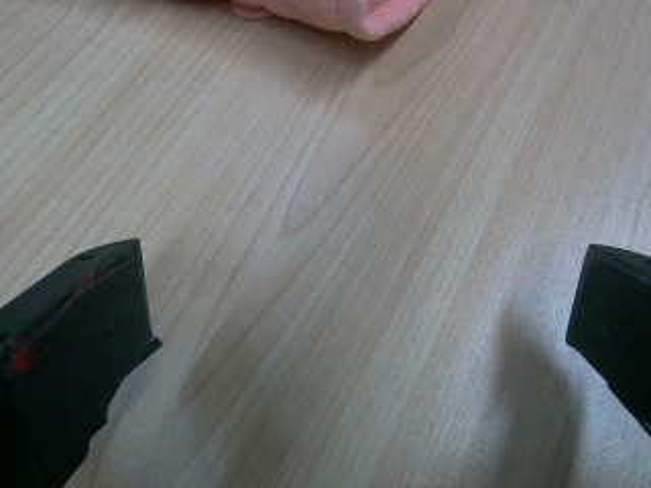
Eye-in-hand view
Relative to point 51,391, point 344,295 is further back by fifty-one millimetres.
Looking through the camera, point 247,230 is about one hundred twenty-four millimetres away.
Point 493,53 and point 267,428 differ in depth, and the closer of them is point 267,428.
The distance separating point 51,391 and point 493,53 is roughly one hundred fifty-one millimetres.
